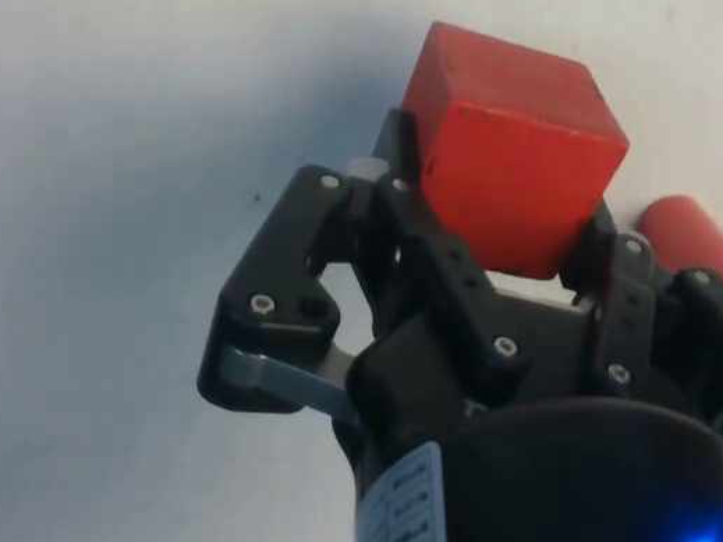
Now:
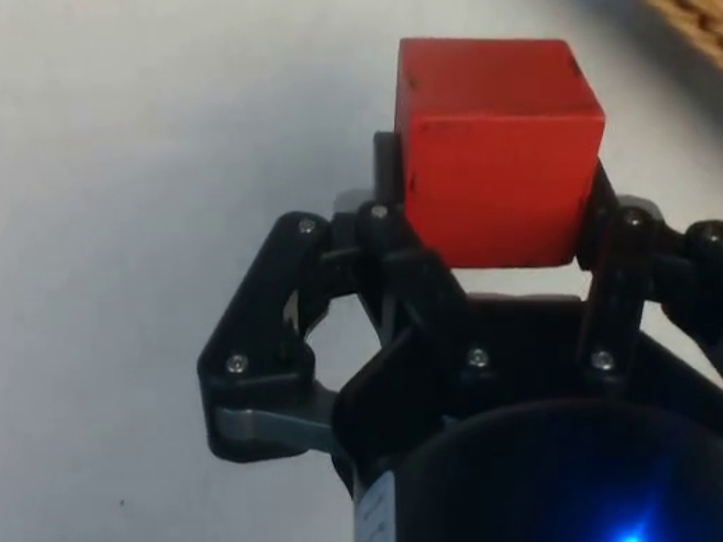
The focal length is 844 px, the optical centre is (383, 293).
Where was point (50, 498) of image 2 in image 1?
[170, 168]
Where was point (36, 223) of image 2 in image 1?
out of view
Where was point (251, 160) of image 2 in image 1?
out of view
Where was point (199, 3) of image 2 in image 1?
out of view
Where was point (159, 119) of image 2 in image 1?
out of view
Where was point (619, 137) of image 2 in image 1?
out of view
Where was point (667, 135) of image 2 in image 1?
out of view
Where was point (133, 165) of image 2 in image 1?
out of view
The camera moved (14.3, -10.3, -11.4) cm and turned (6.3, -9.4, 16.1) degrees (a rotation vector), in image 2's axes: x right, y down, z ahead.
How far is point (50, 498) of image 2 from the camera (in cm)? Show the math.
In image 1: (170, 168)
Lens distortion: small
Without the rotation = (170, 168) rotated by (-6.3, 9.4, -16.1) degrees = (300, 305)
Shift in x = 300 − 50 = 250 px
Pixels from centre = 300 − 383 = -83 px
Depth = (focal length × move right − pixels from centre × move ahead) ÷ shift = (844 × 14.3 − (-83) × (-11.4)) ÷ 250 = (12069.2 − 946.2) ÷ 250 = 11123 ÷ 250 = 44.5 cm
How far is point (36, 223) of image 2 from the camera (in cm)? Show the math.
In image 1: out of view, so can't triangulate
Estimated depth ≈ 38.9 cm
